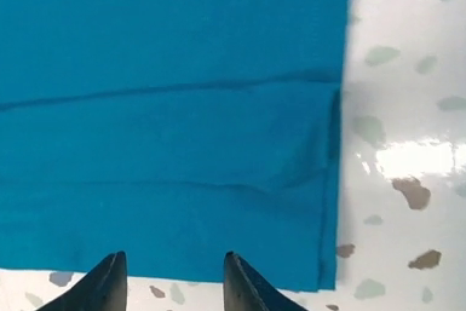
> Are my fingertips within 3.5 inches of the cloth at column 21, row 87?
nope
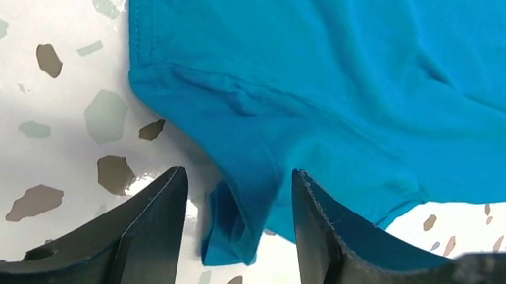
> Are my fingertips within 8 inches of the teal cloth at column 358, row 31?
yep
